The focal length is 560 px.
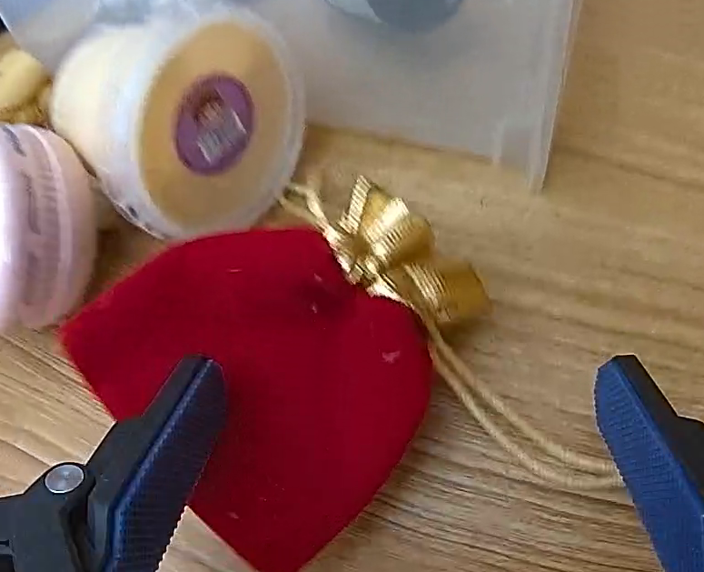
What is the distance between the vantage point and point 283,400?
0.391 ft

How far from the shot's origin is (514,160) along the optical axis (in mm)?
166

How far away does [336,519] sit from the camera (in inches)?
4.48

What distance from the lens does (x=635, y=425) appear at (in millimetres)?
88

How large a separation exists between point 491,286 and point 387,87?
67mm

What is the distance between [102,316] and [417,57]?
106mm

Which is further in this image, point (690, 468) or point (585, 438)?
point (585, 438)

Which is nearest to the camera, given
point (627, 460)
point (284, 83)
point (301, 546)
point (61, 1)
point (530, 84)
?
point (627, 460)

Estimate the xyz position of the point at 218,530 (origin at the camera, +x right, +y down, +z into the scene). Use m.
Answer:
(-0.030, 0.053, 0.111)

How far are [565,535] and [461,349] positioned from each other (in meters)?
0.055

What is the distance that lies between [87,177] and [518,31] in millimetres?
123

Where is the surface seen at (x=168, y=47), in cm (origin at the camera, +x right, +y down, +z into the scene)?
(-4.6, -5.7, 12.4)

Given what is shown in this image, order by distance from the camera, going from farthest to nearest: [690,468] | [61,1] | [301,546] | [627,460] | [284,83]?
[61,1] > [284,83] > [301,546] > [627,460] > [690,468]

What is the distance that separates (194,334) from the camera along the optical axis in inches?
4.86

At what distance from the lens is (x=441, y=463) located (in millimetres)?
130

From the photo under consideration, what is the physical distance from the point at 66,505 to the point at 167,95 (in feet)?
0.326

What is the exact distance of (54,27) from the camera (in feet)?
0.658

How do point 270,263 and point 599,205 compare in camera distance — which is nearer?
point 270,263

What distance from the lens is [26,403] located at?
15.3 centimetres

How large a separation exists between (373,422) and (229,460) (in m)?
0.032

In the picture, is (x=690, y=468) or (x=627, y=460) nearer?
(x=690, y=468)

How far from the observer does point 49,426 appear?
0.487ft

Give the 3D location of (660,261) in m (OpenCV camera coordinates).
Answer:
(0.090, -0.005, 0.146)
